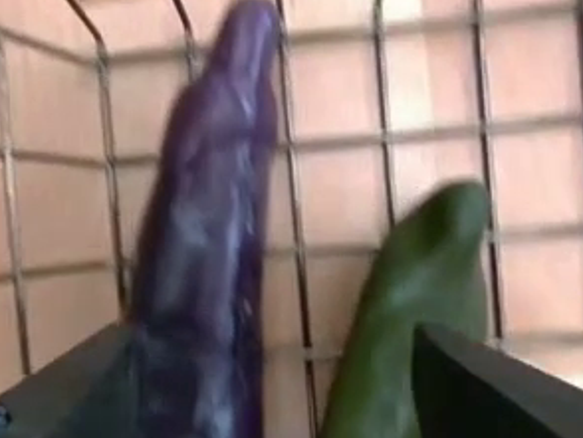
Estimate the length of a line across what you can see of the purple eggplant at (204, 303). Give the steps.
Real size ≈ 3.0 cm
Endpoints: (134, 301), (260, 305)
Apparent size = √((260 - 134)² + (305 - 301)²) = 126 px
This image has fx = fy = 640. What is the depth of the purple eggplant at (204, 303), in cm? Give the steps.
Depth = focal length · real size / apparent size = 640 · 3.0 / 126 = 15.2 cm
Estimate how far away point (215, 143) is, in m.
0.14
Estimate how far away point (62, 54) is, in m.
0.18
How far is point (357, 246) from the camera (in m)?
0.17
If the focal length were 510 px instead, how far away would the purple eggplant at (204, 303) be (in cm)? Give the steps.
Depth = focal length · real size / apparent size = 510 · 3.0 / 126 = 12.1 cm
